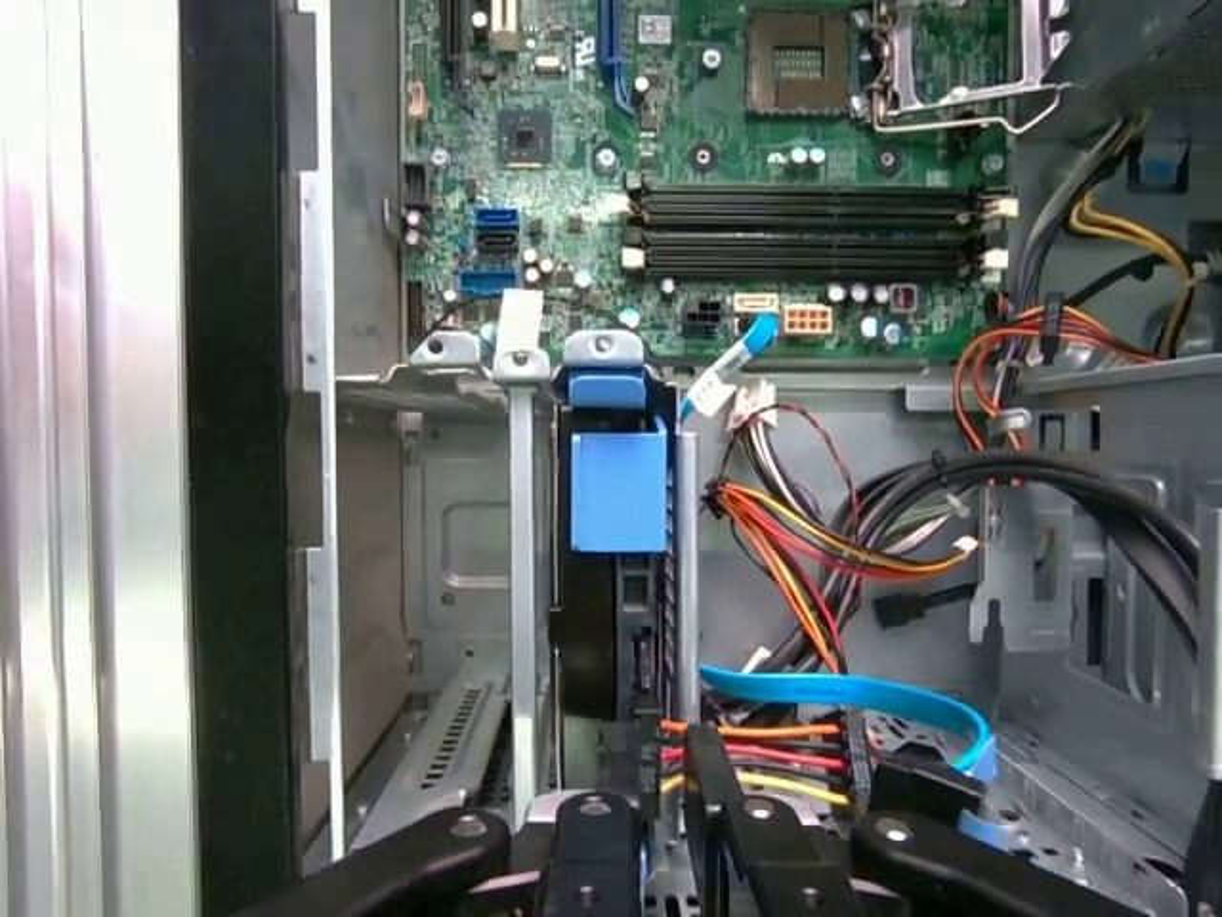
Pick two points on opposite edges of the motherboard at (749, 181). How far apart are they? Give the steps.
Physical size ≈ 24.3 cm
Edge pixels: (403, 181), (1005, 181)
Apparent size = 1005 − 403 = 602 px
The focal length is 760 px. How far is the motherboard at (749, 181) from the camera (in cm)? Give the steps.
Depth = focal length × physical size ÷ apparent size = 760 × 24.3 ÷ 602 = 30.7 cm
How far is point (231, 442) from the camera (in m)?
0.148
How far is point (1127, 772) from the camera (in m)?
0.243
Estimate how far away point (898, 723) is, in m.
0.314
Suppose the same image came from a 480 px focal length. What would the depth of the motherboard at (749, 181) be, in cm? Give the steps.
Depth = focal length × physical size ÷ apparent size = 480 × 24.3 ÷ 602 = 19.4 cm
